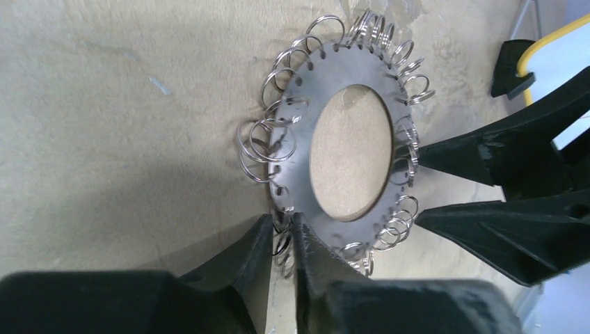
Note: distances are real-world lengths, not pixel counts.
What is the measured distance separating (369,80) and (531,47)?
0.212m

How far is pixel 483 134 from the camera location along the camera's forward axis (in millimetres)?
210

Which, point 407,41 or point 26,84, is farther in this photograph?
point 407,41

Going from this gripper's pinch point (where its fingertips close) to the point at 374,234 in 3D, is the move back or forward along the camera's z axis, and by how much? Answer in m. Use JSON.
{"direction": "forward", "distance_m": 0.065}

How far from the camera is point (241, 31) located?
134mm

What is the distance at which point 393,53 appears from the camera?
209mm

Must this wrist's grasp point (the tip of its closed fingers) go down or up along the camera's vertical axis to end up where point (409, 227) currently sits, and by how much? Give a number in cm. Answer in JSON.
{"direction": "down", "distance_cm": 2.4}

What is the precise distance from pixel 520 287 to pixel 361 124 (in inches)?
22.15

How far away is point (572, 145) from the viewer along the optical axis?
0.199 m

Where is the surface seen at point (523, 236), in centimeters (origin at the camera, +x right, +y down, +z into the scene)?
(13.4, 4.0, 17.7)

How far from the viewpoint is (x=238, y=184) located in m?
0.142

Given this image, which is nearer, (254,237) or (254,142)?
(254,237)

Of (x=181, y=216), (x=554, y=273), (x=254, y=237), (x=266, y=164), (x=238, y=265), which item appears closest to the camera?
(x=238, y=265)

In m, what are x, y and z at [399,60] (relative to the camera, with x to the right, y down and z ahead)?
(0.072, -0.079, 0.214)

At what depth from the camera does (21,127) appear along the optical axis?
91 millimetres

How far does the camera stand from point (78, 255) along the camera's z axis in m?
0.104

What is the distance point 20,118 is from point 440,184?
29.3 cm

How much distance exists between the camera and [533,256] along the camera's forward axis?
174 mm

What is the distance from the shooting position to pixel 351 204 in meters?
0.199

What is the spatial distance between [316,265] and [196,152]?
7.5 cm

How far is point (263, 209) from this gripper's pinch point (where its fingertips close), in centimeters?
1.3

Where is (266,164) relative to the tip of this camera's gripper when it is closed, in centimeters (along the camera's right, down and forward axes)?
(-0.9, -2.8, 0.3)

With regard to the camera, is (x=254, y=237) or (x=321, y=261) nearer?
(x=321, y=261)

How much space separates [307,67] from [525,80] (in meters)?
0.276

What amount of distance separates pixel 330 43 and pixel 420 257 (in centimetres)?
20.8

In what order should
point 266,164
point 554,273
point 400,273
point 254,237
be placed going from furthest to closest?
point 400,273 → point 554,273 → point 266,164 → point 254,237

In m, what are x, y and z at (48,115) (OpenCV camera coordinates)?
(-0.081, -0.018, 0.095)
